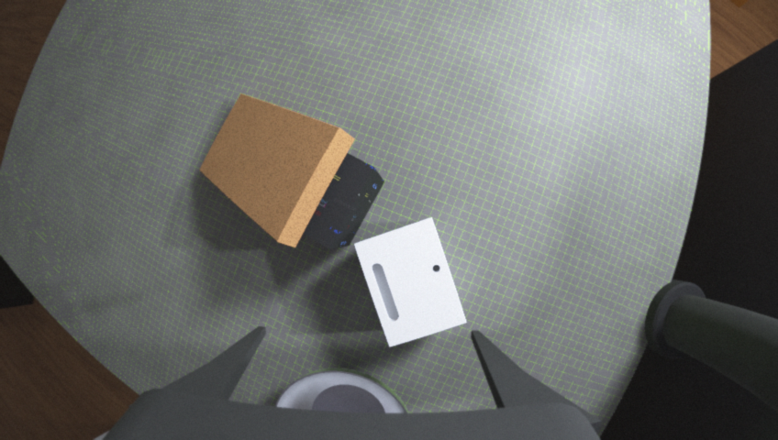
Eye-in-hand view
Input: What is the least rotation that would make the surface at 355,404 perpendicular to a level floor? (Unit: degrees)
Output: 90
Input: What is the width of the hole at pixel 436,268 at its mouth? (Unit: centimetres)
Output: 0.6
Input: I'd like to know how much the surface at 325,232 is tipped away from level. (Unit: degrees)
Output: 0
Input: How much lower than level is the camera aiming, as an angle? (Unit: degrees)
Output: 84
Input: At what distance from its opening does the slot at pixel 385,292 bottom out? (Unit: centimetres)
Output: 0.7
